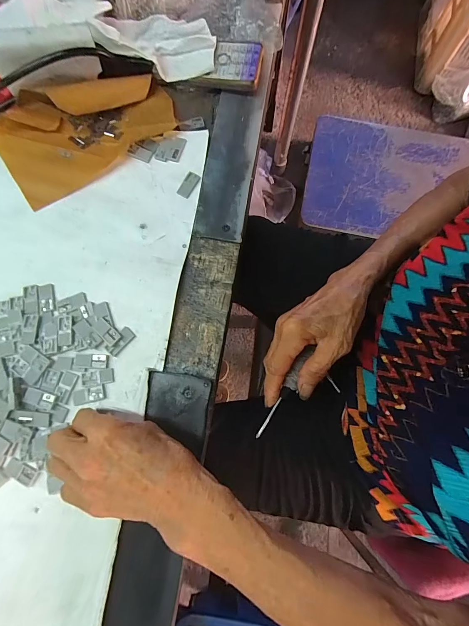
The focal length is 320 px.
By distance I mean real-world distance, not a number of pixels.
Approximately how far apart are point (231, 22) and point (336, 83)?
1108 mm

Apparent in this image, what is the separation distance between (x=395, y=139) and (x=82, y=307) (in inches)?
43.94

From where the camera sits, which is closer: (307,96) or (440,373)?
(440,373)

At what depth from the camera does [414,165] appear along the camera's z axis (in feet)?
3.247

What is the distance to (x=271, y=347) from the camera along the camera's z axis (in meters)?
0.284

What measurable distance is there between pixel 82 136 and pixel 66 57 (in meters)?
0.072

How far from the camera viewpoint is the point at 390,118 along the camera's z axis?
46.66 inches

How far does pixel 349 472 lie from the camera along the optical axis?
328 millimetres

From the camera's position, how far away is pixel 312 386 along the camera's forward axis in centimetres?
27.5

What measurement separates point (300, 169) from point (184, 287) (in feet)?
3.035

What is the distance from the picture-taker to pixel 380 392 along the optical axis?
28.3cm

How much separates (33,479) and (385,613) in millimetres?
282

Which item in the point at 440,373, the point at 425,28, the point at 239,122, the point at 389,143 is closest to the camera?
the point at 440,373

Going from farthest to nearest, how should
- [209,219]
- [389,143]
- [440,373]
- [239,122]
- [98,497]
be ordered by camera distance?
[389,143]
[239,122]
[209,219]
[440,373]
[98,497]

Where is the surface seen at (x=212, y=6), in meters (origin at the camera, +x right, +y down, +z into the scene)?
(-0.027, -0.367, 0.376)

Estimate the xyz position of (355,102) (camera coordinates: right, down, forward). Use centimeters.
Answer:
(46.7, -81.6, 121.2)

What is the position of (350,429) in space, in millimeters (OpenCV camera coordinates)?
(120, 120, 325)

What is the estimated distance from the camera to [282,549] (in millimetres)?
205

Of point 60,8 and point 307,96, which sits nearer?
point 60,8

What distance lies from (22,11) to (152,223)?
0.260 meters

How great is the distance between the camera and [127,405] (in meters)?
0.287

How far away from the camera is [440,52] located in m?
1.044

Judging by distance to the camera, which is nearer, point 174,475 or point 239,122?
point 174,475
